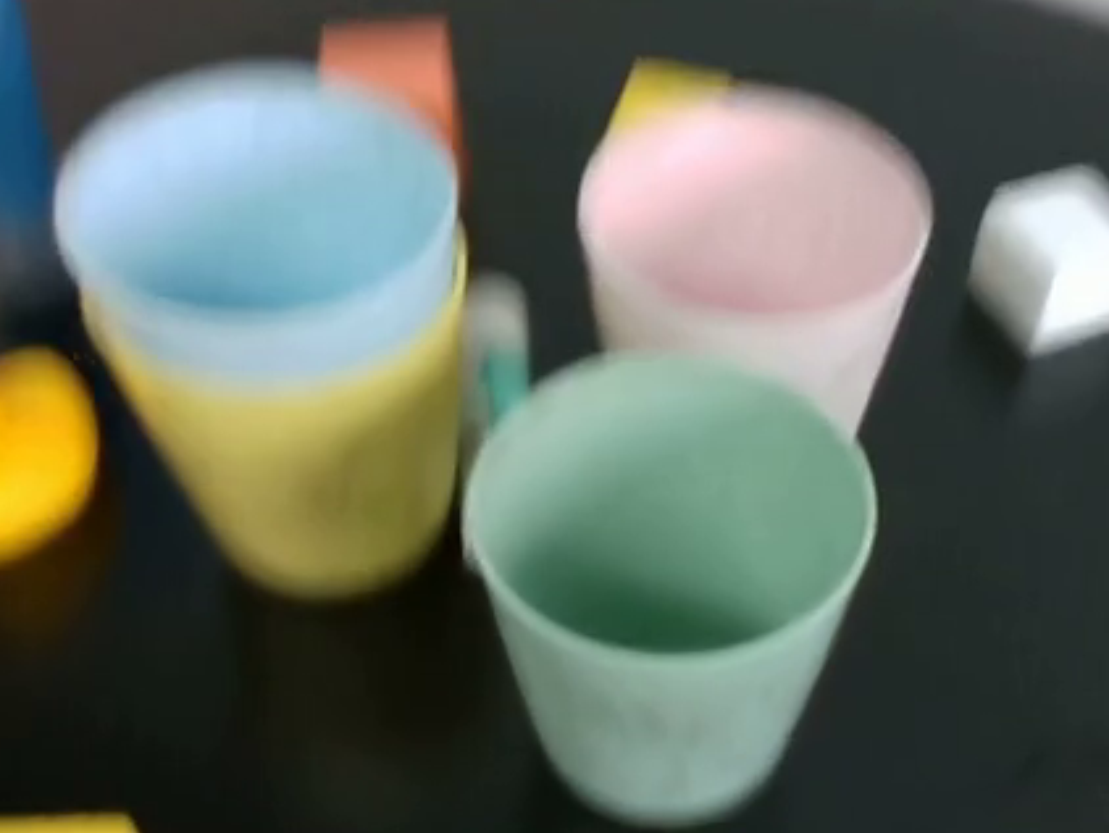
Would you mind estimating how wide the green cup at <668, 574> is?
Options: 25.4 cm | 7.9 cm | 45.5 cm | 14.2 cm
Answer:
7.9 cm
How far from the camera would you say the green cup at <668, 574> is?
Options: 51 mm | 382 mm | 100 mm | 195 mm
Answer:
382 mm
